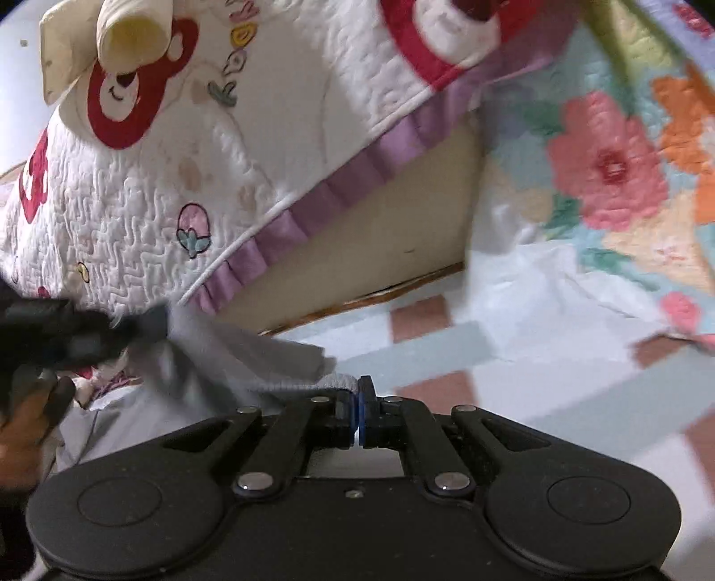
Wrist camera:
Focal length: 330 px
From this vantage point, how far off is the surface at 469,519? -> Around 0.046 m.
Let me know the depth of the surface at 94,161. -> Around 0.359 m.
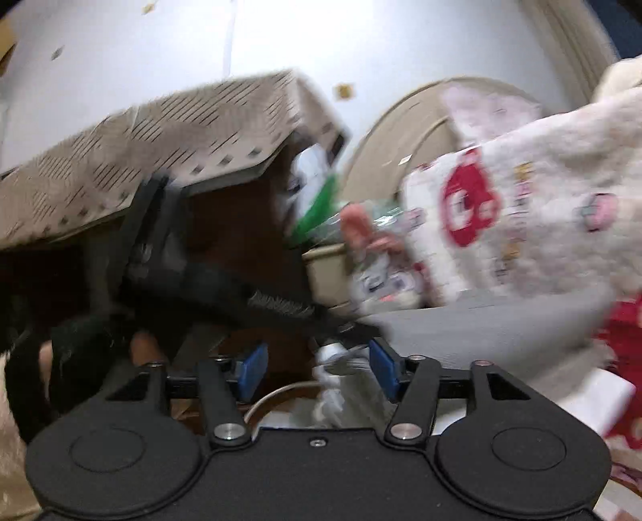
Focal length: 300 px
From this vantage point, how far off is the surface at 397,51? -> Around 1.082 m.
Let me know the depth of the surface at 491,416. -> Around 0.057 m.
